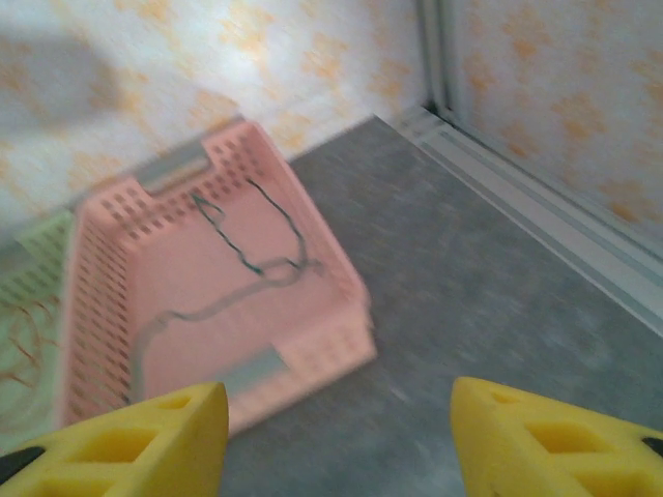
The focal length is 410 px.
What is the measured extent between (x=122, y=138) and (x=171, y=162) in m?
0.054

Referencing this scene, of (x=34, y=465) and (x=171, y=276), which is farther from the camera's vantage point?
(x=171, y=276)

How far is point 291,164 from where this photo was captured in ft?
1.692

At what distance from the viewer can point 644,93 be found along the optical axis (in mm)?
306

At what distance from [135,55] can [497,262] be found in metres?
0.386

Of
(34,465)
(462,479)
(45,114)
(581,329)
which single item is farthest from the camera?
(45,114)

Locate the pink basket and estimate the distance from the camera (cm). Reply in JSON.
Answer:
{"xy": [311, 357], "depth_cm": 26.6}

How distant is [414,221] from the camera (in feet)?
1.285

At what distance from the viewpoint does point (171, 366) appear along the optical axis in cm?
35.1

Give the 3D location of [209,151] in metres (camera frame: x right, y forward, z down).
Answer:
(-0.138, 0.443, -0.103)

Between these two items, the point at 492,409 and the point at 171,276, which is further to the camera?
the point at 171,276

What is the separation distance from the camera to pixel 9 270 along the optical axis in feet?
1.414

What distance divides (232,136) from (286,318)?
0.216 meters

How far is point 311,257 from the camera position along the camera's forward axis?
390 millimetres

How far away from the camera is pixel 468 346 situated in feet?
0.973

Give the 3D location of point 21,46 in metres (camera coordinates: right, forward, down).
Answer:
(-0.273, 0.348, -0.173)

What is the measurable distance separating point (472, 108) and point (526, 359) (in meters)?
0.350

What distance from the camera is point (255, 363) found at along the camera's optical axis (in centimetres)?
23.7
